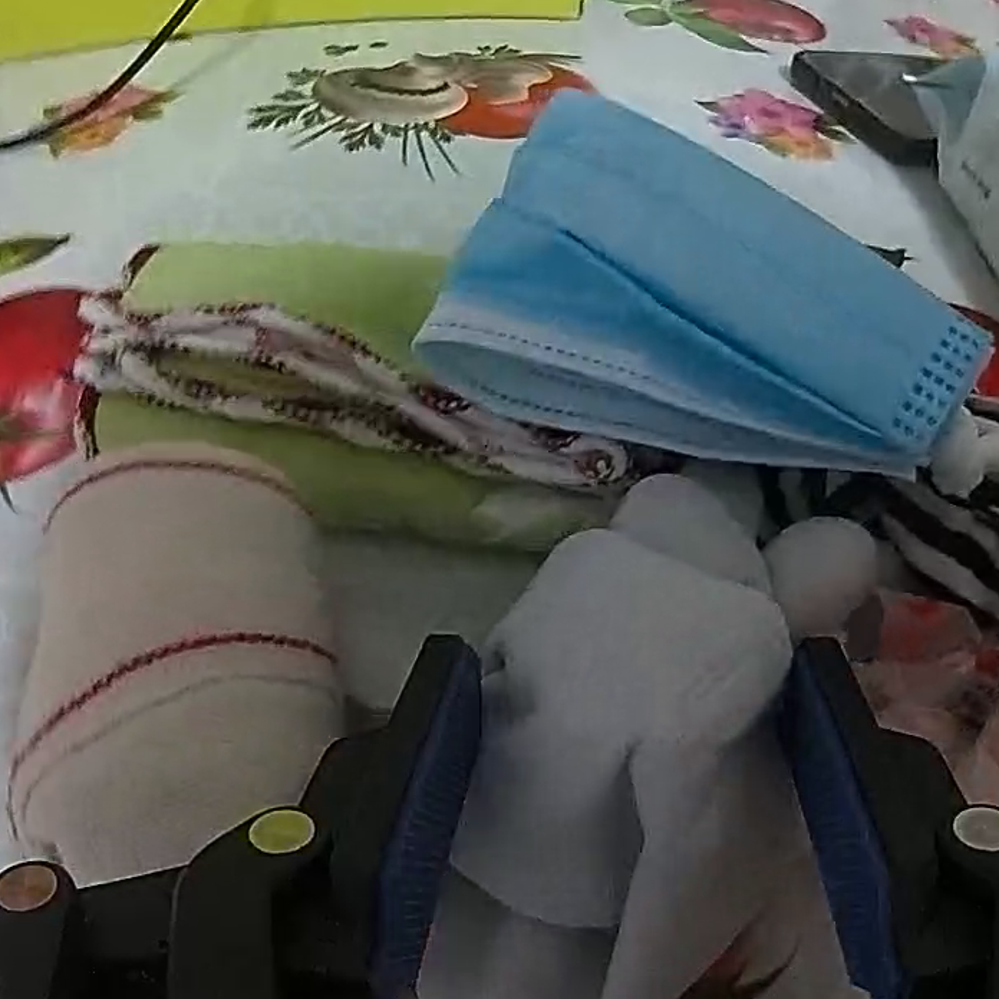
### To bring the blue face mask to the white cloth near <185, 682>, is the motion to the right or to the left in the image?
left

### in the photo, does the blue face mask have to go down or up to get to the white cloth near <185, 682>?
down

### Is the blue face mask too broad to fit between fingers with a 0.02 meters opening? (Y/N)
Y

